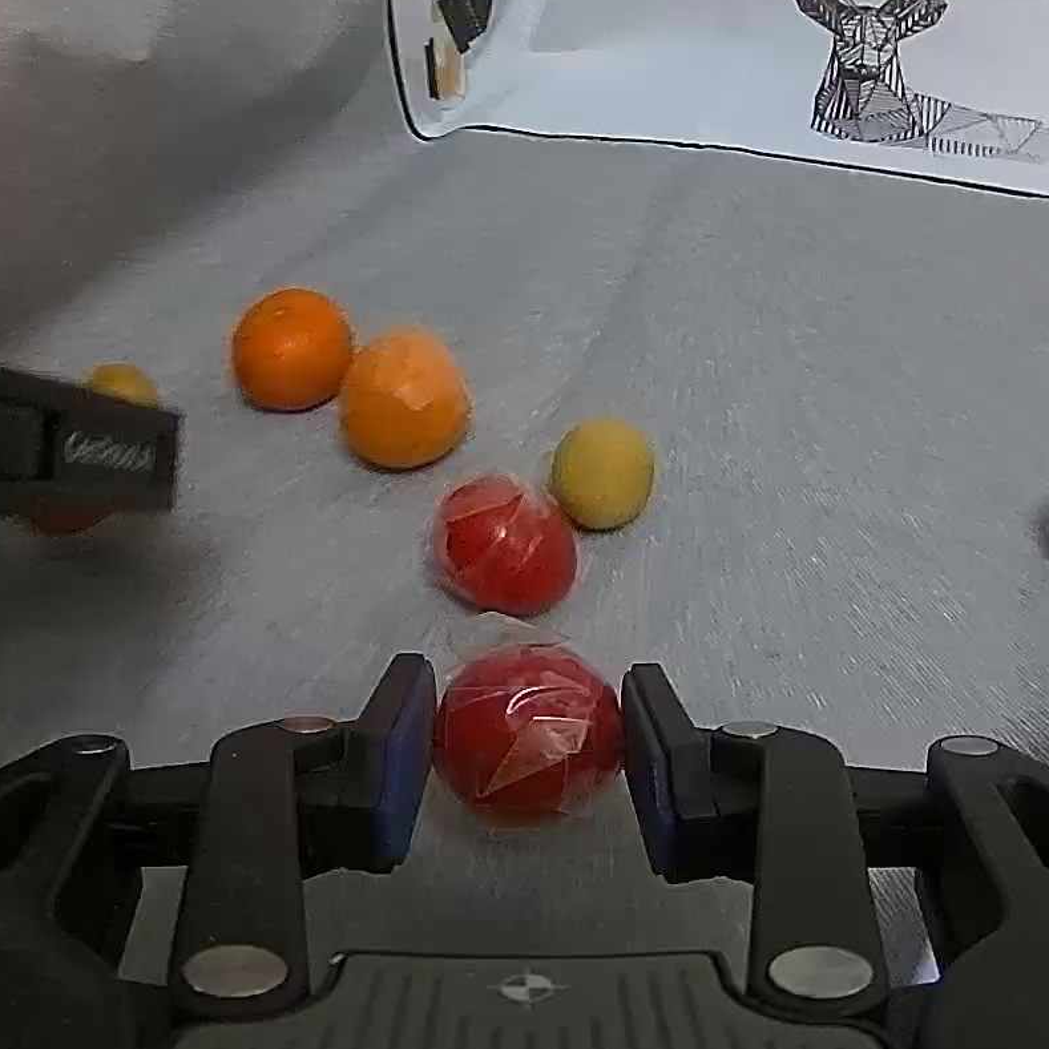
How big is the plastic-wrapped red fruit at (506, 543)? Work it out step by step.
True size: about 3.3 cm
Opposite edges: (434, 530), (576, 557)
Size in the image = sqrt((576 - 434)^2 + (557 - 530)^2) = 145 px
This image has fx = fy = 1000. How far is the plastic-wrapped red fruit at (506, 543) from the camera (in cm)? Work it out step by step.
Depth = focal length * true size / size in the image = 1000 * 3.3 / 145 = 22.8 cm
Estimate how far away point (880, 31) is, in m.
0.458
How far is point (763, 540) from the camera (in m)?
0.241
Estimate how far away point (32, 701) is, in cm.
21.6
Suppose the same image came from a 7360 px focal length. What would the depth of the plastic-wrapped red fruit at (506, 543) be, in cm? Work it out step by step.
Depth = focal length * true size / size in the image = 7360 * 3.3 / 145 = 167.5 cm
